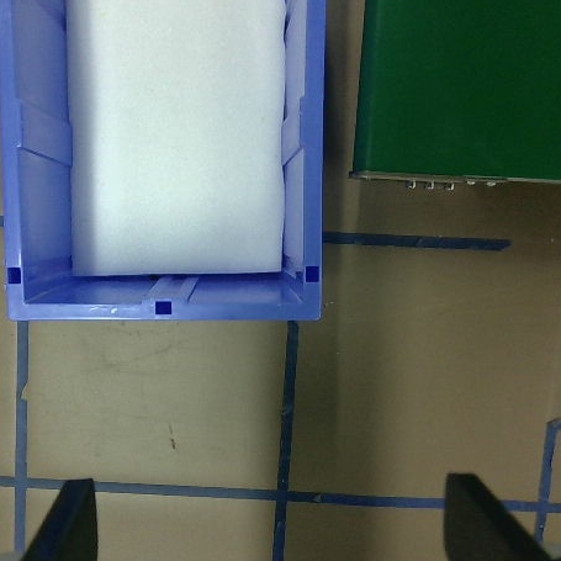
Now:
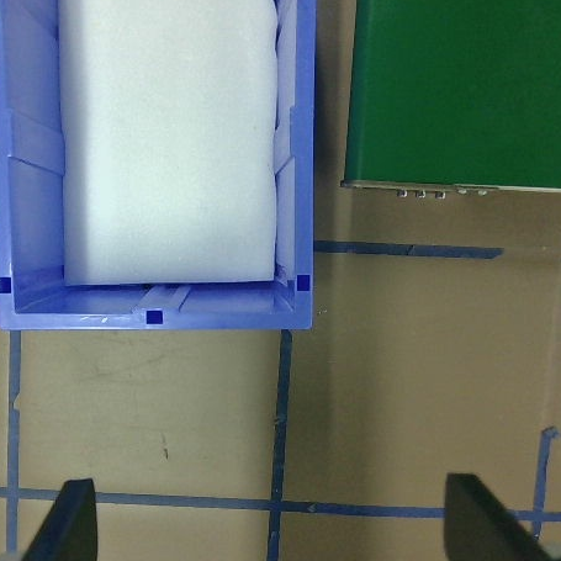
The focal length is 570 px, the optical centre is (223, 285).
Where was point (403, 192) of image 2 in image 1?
[412, 184]
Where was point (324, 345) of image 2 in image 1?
[331, 337]
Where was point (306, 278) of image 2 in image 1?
[315, 269]
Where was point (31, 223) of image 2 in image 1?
[40, 214]
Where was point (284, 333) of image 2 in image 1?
[290, 324]
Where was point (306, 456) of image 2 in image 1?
[312, 447]
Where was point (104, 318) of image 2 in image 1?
[113, 309]
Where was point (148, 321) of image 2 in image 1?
[157, 311]
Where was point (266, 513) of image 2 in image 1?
[273, 503]
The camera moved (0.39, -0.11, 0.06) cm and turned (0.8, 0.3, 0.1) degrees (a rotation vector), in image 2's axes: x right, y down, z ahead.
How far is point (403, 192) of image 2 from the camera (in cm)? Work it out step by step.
Same point in image 1: (412, 184)
Lens distortion: small
Without the rotation = (412, 184) rotated by (-0.8, -0.3, -0.1) degrees = (408, 192)
Shift in x = 408 − 403 = 5 px, too small to triangulate
Estimated depth ≈ 44.4 cm
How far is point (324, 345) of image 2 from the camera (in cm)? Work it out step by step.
Same point in image 1: (331, 337)
Lens distortion: small
Without the rotation = (331, 337) rotated by (-0.8, -0.3, -0.1) degrees = (328, 345)
Shift in x = 328 − 324 = 4 px, too small to triangulate
Estimated depth ≈ 50.0 cm
